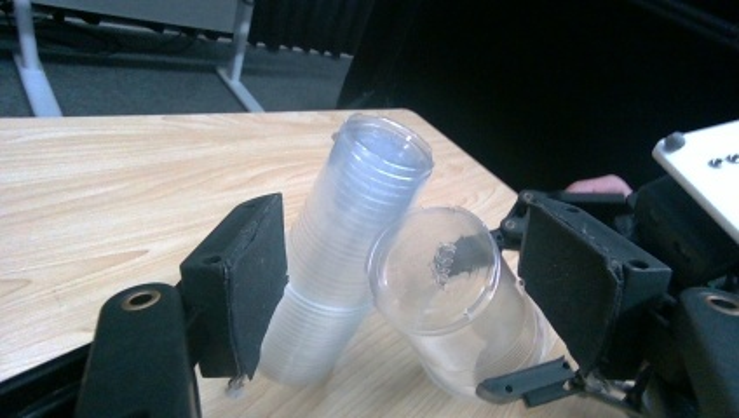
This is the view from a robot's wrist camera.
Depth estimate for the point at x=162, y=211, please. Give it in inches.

About 13.3 inches from the camera.

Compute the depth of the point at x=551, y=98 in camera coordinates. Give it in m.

It's 1.178 meters away.

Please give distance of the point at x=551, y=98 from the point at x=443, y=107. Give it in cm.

They're about 39.5 centimeters apart.

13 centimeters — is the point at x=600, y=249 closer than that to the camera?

Yep

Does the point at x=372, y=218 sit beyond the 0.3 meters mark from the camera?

Nope

